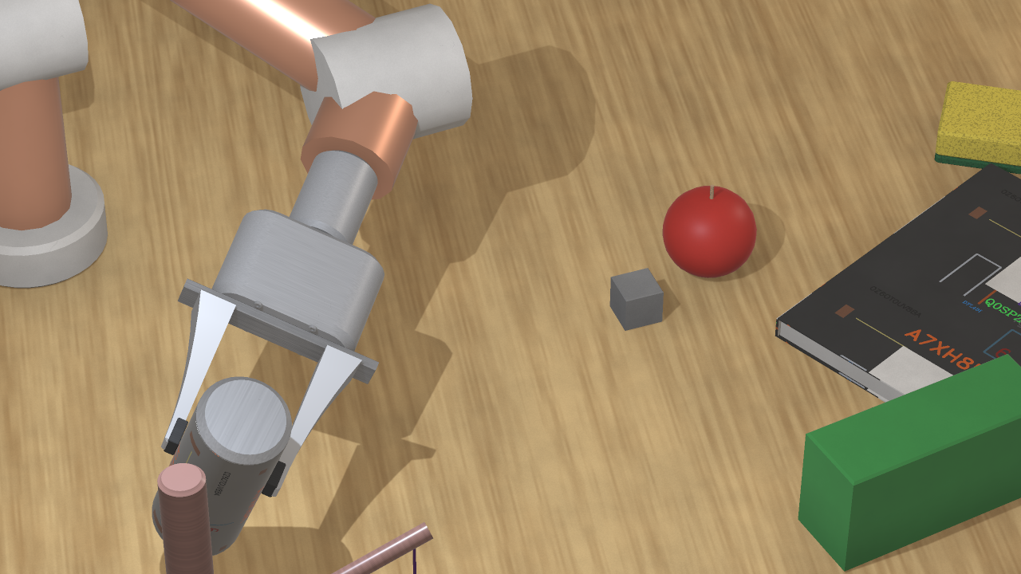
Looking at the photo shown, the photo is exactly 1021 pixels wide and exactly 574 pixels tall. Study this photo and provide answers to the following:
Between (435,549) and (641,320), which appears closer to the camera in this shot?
(435,549)

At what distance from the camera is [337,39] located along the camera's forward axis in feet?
6.070

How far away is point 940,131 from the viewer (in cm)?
210.7

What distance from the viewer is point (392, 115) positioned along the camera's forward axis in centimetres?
183.8

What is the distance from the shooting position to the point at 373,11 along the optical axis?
2256 mm

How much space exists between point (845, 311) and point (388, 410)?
11.90 inches

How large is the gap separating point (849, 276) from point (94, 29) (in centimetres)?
60.0

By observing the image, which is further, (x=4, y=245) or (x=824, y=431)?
(x=4, y=245)

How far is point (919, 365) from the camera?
1940 millimetres

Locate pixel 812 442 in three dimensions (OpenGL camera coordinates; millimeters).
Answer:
(177, -91, -1806)

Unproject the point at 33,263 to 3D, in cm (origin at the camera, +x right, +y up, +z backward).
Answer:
(-30.9, 1.5, -200.0)

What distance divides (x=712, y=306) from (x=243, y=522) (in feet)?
1.320

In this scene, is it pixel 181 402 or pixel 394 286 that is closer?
pixel 181 402

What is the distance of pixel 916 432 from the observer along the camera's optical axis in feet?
5.935

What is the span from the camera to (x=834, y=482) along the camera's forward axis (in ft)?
5.894

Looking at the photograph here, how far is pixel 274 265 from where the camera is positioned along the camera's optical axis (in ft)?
5.818

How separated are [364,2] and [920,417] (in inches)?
24.98
